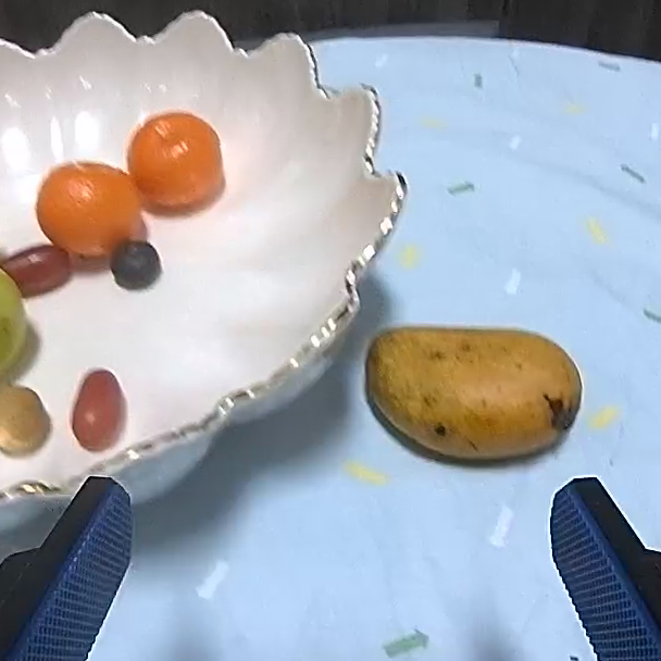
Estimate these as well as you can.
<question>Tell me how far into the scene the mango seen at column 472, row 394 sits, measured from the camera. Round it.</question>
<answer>21 centimetres.</answer>
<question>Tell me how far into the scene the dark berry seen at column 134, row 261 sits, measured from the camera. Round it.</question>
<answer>27 centimetres.</answer>
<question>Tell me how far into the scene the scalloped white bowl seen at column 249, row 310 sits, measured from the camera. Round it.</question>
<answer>26 centimetres.</answer>
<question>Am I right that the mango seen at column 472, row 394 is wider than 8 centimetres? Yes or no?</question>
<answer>No.</answer>
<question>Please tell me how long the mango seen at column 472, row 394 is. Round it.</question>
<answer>7 centimetres.</answer>
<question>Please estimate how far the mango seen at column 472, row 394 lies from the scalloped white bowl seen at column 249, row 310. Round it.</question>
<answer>10 centimetres.</answer>
